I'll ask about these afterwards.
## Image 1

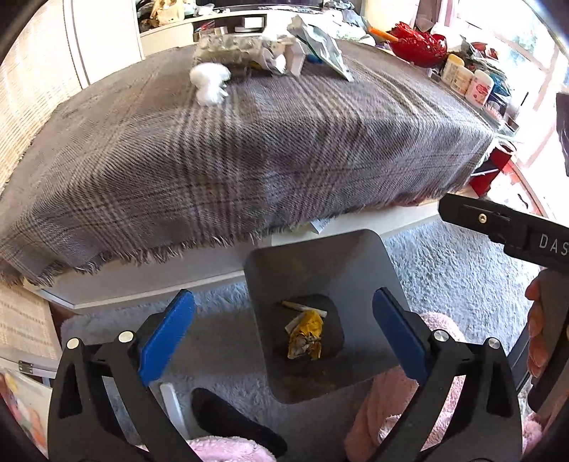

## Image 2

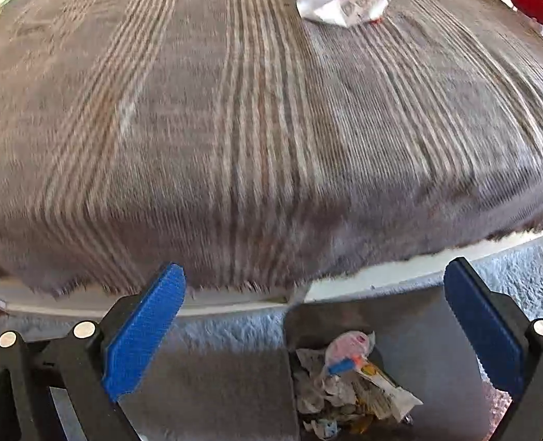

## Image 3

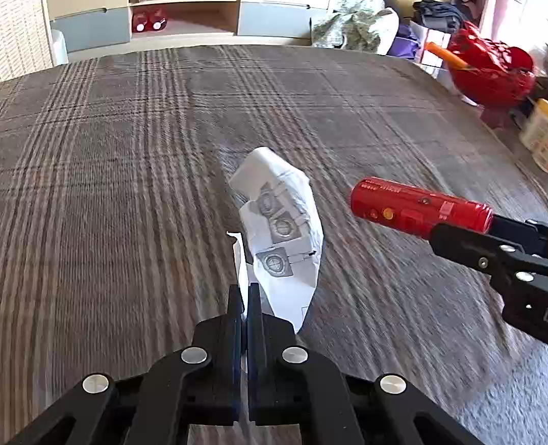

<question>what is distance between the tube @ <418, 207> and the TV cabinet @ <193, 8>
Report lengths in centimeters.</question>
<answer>164.1 cm</answer>
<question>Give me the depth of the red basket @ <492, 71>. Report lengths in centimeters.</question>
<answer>42.3 cm</answer>
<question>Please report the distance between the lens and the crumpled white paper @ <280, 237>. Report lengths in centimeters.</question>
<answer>14.4 cm</answer>
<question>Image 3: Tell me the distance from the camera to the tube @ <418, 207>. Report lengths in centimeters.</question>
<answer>17.6 cm</answer>
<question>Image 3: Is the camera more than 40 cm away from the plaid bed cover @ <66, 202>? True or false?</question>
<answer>False</answer>
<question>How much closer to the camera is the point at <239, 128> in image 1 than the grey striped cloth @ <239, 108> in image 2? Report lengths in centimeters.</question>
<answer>4.3 cm</answer>
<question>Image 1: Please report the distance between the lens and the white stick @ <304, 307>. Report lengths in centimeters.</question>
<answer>24.0 cm</answer>
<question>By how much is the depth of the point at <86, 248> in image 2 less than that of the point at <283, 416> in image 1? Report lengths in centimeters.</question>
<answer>13.6 cm</answer>
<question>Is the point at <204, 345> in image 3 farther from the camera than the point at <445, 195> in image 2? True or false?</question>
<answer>False</answer>
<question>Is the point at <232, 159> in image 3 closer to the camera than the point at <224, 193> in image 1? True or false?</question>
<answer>False</answer>
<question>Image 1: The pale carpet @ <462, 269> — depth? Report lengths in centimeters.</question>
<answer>52.4 cm</answer>
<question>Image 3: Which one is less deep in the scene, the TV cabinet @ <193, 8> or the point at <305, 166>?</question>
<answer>The point at <305, 166></answer>
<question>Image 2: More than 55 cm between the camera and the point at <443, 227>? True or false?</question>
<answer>False</answer>
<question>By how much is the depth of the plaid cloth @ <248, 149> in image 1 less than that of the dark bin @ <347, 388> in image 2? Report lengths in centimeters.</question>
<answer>23.4 cm</answer>
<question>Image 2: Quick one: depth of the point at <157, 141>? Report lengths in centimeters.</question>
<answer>18.5 cm</answer>
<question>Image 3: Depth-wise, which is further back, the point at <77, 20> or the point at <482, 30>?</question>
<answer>The point at <482, 30></answer>
